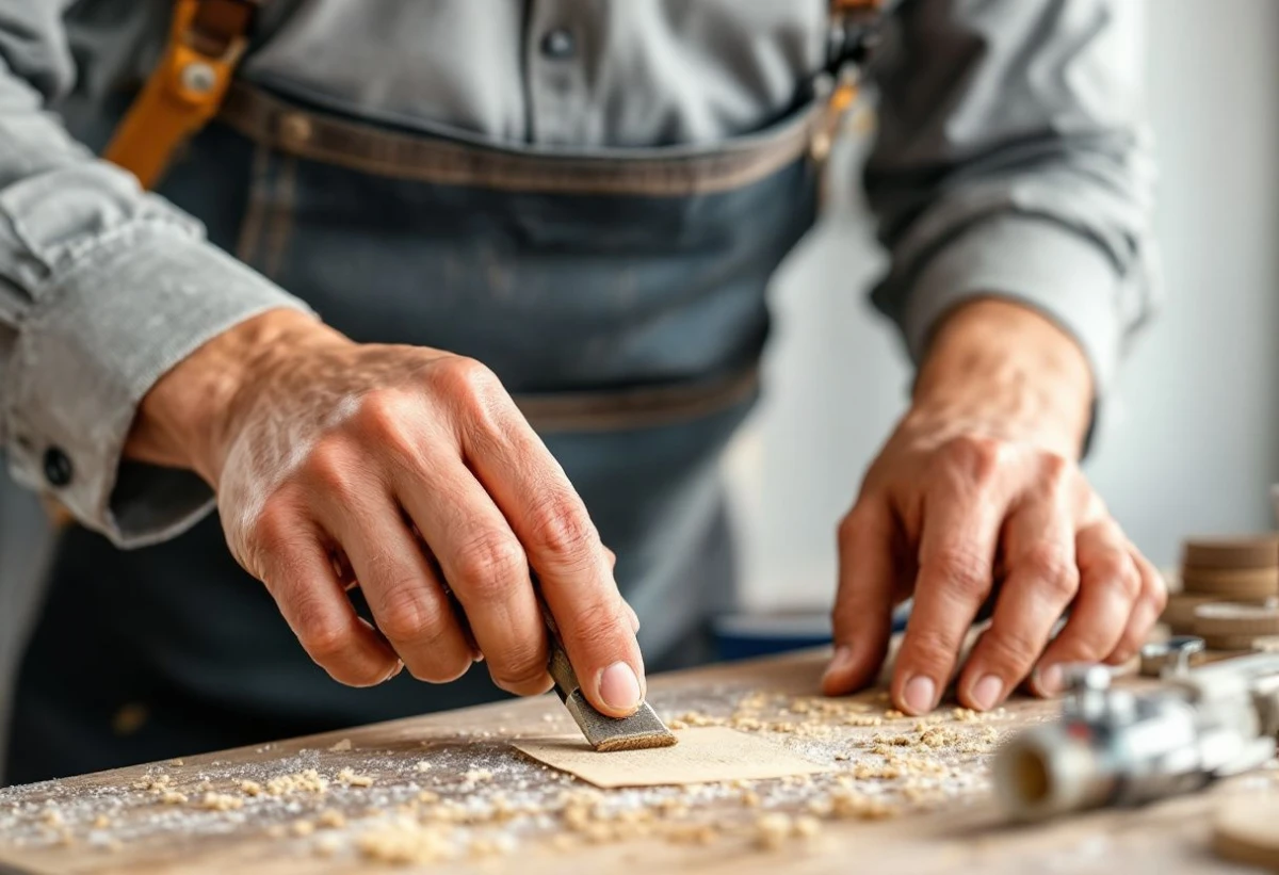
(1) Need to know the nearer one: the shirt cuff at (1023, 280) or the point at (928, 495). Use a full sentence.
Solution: Of the shirt cuff at (1023, 280) and the point at (928, 495), the shallower in depth is the point at (928, 495).
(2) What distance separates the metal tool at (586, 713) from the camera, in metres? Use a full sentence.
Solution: In camera coordinates, the metal tool at (586, 713) has a depth of 0.663 metres.
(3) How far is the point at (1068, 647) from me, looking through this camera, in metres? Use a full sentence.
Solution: Seen from the camera, the point at (1068, 647) lies at a depth of 0.755 metres.
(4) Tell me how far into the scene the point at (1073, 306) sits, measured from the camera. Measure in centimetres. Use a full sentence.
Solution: The point at (1073, 306) appears at a camera distance of 89.7 centimetres.
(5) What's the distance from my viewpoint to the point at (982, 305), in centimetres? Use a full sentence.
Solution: Measured from the camera, the point at (982, 305) is 90.6 centimetres away.
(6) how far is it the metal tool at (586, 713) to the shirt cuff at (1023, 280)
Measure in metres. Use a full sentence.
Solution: Measured in 3D, the distance from the metal tool at (586, 713) to the shirt cuff at (1023, 280) is 0.333 metres.
